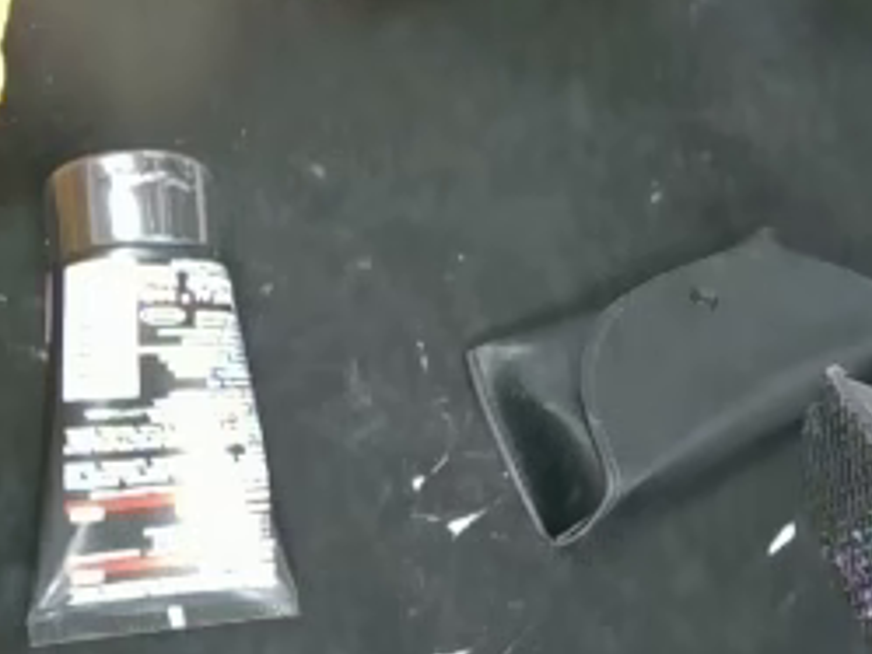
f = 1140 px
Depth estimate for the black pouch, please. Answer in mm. 377 mm from the camera.
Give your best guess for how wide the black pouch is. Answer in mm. Best guess: 65 mm.
